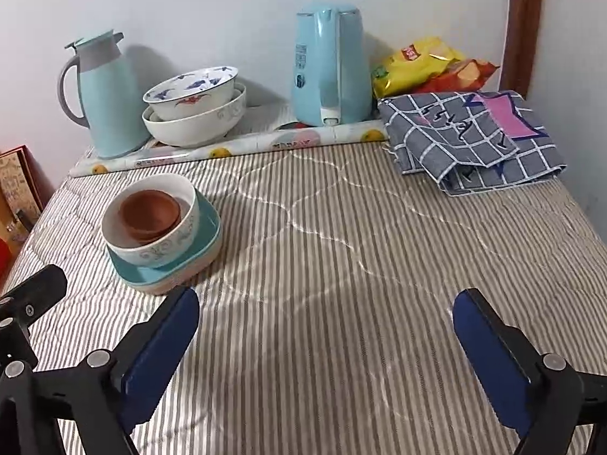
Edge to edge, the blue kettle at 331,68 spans thirteen centimetres.
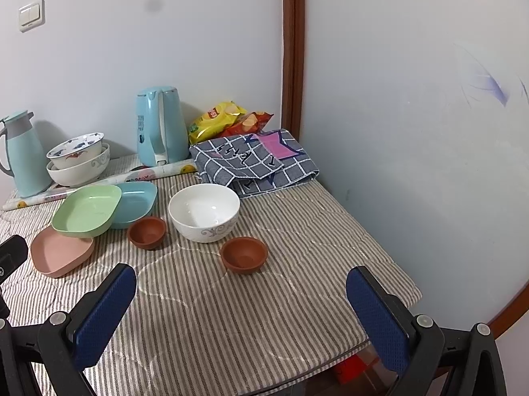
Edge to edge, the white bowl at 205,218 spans twelve centimetres.
